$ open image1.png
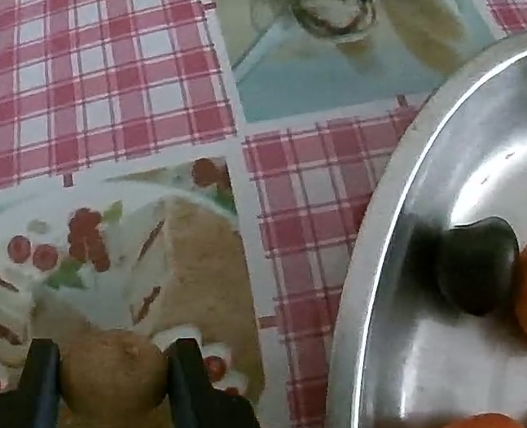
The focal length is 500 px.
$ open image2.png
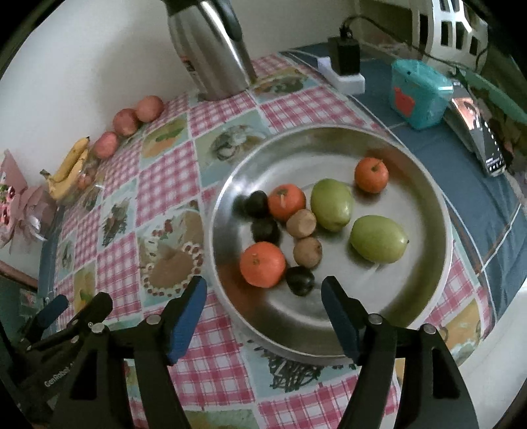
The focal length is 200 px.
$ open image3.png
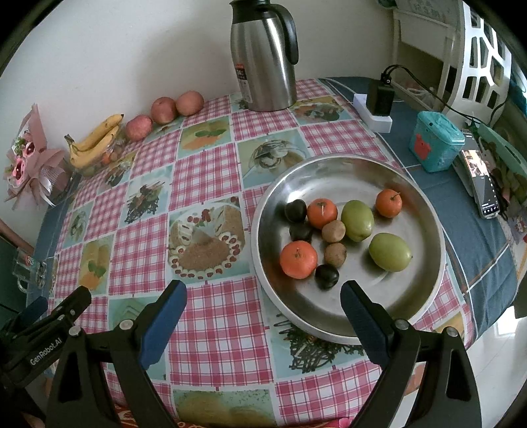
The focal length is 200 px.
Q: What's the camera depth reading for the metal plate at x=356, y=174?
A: about 25.9cm
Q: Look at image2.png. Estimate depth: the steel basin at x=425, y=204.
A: about 14.9cm
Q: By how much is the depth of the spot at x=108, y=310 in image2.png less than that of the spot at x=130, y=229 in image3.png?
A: 17.6cm
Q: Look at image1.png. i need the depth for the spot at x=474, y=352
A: about 14.6cm
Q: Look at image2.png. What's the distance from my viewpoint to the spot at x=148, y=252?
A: about 24.0cm
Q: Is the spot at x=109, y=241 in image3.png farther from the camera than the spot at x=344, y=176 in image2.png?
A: yes
